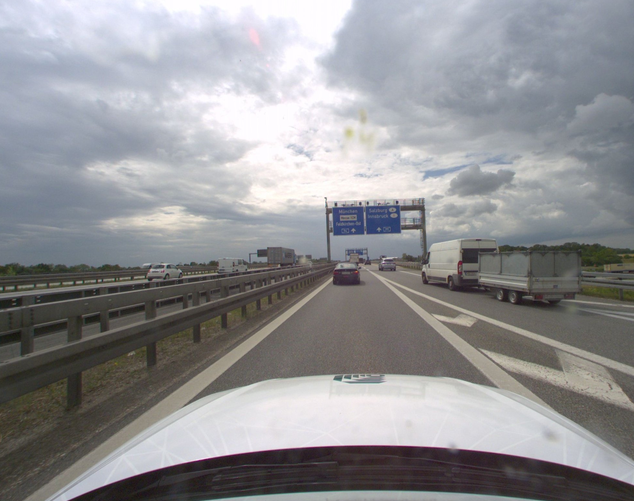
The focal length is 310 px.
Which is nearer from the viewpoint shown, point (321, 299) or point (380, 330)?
point (380, 330)

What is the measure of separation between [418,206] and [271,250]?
83.6 feet

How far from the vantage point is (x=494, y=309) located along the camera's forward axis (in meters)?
8.64

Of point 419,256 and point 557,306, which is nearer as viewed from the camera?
point 557,306

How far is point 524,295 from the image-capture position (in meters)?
9.27

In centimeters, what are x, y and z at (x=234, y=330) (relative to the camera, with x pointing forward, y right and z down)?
(738, -182, 180)

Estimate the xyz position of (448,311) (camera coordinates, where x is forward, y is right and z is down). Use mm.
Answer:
(8434, 3733, 1681)

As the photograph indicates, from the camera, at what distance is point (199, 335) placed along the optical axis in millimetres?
6632

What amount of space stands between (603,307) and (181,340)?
11.6m

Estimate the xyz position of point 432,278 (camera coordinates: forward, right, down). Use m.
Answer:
(16.99, 6.52, 1.56)

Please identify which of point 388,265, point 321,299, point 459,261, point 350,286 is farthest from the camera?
point 388,265

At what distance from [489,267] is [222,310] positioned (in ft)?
33.9

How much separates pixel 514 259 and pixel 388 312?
483 centimetres

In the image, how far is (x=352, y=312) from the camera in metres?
8.93

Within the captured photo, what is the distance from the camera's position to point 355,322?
7.44m

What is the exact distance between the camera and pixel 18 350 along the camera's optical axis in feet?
21.8

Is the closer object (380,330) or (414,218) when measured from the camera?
(380,330)

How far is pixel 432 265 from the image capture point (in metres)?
16.8

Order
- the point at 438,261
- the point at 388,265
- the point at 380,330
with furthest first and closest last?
the point at 388,265 → the point at 438,261 → the point at 380,330

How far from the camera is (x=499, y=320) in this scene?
22.8 feet

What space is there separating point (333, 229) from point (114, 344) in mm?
42961

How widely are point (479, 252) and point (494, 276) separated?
239 centimetres

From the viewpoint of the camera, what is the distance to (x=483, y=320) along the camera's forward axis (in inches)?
277
